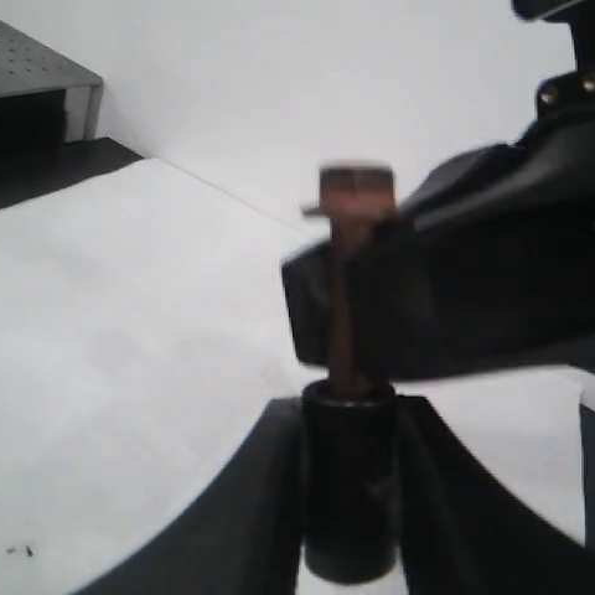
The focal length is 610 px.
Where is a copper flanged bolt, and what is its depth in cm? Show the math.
Position in the image: (357, 191)
Edge pixels: (328, 363), (357, 163)
Apparent span = √((357 − 328)² + (363 − 163)²) = 202 px
Real span ≈ 3.8 cm
Distance = focal length × real span ÷ apparent span = 610 × 3.8 ÷ 202 = 11.5 cm
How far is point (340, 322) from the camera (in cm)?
11.0
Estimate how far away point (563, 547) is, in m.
0.069
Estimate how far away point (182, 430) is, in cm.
45.3
